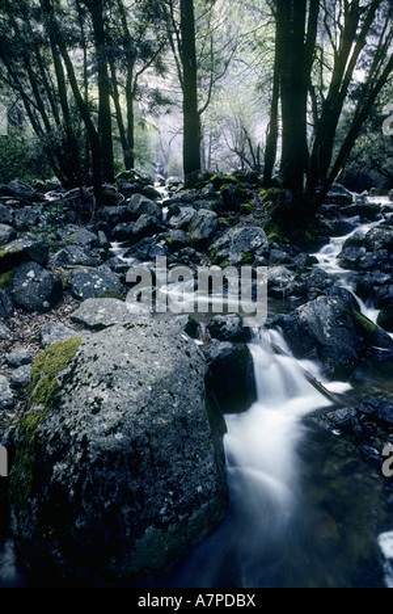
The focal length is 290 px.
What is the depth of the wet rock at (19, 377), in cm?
318.2
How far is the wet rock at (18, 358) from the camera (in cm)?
353.7
